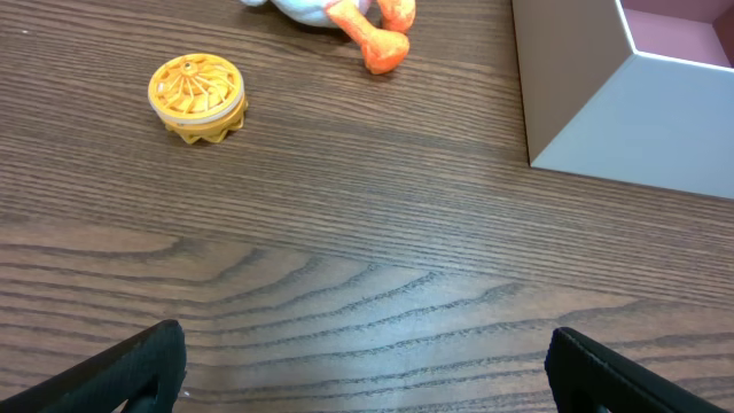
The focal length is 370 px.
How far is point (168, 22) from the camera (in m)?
0.260
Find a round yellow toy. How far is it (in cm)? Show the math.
Location: (197, 98)
Edges: (175, 58), (225, 134)
Apparent span = sqrt((225 - 175)^2 + (134 - 58)^2) = 91 px
Real span ≈ 5.0 cm
Distance from the camera = focal length * real span / apparent span = 370 * 5.0 / 91 = 20.3 cm
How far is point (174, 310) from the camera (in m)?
0.177
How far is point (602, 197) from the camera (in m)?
0.236
